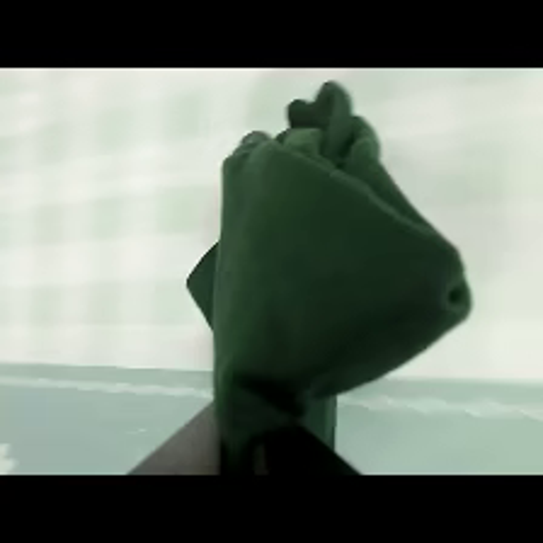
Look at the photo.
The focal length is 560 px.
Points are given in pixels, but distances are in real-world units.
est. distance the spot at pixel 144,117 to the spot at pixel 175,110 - 0.04 m
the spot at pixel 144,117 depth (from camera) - 0.49 m
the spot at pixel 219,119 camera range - 0.45 m
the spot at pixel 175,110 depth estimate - 0.48 m
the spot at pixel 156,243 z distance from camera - 0.47 m
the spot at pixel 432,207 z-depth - 0.36 m
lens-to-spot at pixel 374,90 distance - 0.38 m
